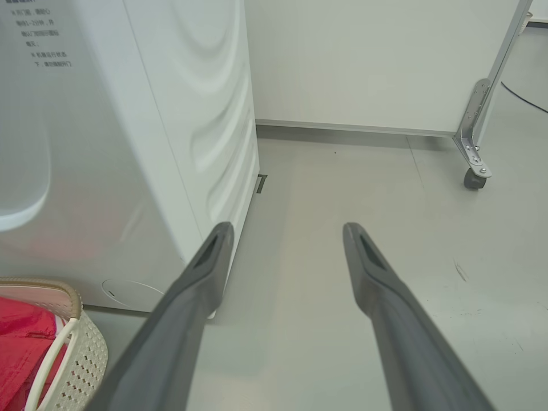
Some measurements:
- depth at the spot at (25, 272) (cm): 41.2
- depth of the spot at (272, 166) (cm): 84.2
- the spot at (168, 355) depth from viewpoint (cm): 5.8
